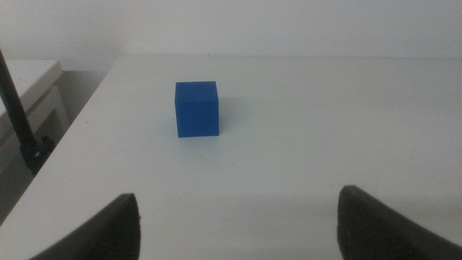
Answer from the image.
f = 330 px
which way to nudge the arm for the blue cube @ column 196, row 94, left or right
Left.

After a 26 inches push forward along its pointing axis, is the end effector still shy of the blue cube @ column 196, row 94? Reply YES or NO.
NO.

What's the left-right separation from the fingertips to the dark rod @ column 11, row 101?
28.4 centimeters to the left.

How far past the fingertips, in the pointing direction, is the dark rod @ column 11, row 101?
Approx. 30.8 centimeters.

